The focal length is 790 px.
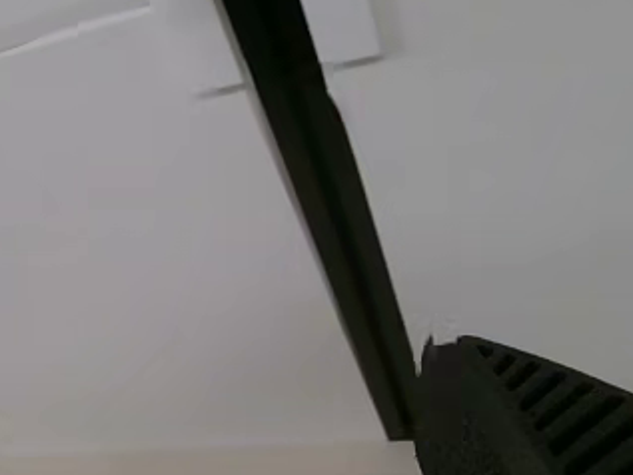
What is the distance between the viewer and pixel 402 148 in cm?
43.6

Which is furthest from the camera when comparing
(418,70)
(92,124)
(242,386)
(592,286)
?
(242,386)

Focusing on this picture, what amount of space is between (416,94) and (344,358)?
22.6 centimetres

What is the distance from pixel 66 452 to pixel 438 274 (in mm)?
423

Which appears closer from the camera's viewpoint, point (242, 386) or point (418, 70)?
point (418, 70)

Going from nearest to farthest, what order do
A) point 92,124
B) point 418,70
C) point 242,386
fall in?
point 418,70
point 92,124
point 242,386

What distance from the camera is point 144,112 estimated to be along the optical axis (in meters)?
0.435

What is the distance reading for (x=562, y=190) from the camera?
44.7 centimetres

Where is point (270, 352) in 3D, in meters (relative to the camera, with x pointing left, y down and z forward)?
(0.034, 0.085, 0.576)

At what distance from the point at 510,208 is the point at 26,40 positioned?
282mm

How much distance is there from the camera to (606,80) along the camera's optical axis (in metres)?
0.399

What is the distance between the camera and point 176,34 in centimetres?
39.9

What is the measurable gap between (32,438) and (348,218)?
42.3 centimetres

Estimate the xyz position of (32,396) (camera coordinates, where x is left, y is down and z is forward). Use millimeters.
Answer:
(249, 139, 657)

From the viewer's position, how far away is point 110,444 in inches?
27.53

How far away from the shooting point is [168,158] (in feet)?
1.495

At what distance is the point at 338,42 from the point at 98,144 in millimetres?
155

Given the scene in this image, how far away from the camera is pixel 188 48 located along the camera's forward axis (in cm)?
40.5

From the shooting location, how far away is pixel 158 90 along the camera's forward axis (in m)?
0.424

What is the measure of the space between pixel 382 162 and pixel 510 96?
74mm

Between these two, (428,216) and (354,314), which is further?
(354,314)

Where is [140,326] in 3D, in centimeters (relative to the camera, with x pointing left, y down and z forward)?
(13.1, 6.6, 57.1)
